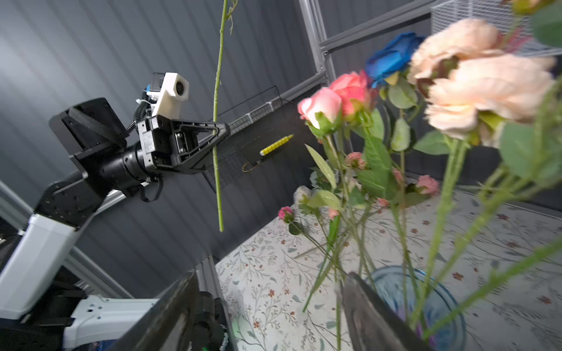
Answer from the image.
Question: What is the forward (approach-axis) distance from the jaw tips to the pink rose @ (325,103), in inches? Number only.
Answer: 8.2

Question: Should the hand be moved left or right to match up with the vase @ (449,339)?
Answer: right

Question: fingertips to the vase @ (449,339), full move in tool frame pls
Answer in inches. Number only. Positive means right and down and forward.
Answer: [+7.2, +5.6, +1.7]

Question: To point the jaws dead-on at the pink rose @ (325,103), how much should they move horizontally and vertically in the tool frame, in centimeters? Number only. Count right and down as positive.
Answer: [+7.5, -4.5]

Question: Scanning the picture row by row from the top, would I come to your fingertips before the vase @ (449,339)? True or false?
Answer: true

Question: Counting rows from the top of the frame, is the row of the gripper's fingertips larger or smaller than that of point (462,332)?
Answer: smaller

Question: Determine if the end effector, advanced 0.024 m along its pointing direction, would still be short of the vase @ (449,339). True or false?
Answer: true

